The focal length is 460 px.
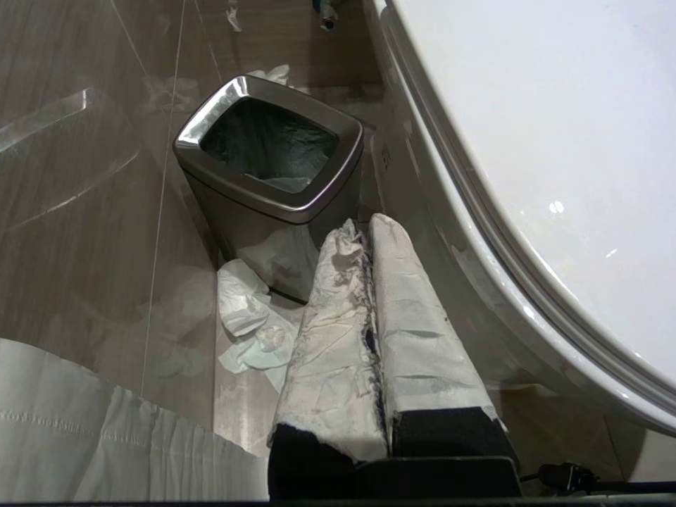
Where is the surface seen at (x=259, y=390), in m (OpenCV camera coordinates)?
(-0.114, 0.198, 0.653)

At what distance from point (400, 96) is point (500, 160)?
13.0 centimetres

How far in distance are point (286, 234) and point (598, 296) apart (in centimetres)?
35.7

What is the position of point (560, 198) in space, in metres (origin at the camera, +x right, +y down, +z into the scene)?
(0.161, -0.040, 0.336)

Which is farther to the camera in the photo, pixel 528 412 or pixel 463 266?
pixel 528 412

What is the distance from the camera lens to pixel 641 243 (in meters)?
0.32

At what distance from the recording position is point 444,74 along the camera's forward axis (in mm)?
385

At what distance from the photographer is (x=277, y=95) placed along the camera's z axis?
609 millimetres

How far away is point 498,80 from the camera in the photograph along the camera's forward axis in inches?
14.98

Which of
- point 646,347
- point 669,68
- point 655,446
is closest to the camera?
point 646,347

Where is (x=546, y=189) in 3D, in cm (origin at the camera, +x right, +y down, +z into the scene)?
(15.2, -4.7, 33.9)

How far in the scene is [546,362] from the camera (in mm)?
338

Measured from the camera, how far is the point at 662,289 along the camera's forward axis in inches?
12.14

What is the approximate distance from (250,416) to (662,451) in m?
0.57

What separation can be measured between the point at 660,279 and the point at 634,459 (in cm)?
44.7

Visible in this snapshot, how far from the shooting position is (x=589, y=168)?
34.9 centimetres

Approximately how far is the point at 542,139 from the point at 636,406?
0.655ft

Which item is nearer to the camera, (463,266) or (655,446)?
(463,266)

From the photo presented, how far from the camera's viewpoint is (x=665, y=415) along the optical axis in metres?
0.29

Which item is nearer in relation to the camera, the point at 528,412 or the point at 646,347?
the point at 646,347

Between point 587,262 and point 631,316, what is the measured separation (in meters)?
0.04

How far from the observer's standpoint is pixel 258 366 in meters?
0.66

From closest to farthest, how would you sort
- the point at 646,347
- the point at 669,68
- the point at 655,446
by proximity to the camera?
the point at 646,347 → the point at 669,68 → the point at 655,446
